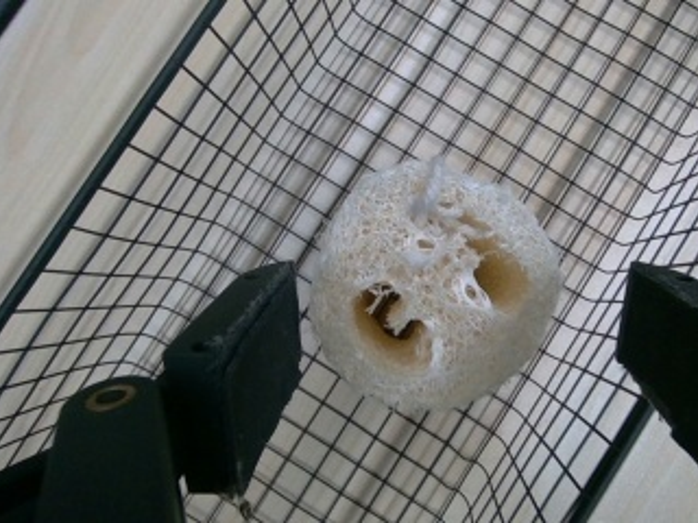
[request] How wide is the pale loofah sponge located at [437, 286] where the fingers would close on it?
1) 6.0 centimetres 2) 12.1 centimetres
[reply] 1
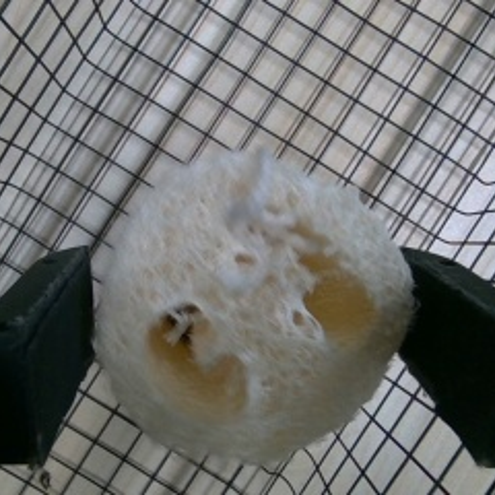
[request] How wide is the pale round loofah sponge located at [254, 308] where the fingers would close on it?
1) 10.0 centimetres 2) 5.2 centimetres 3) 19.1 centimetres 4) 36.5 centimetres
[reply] 2
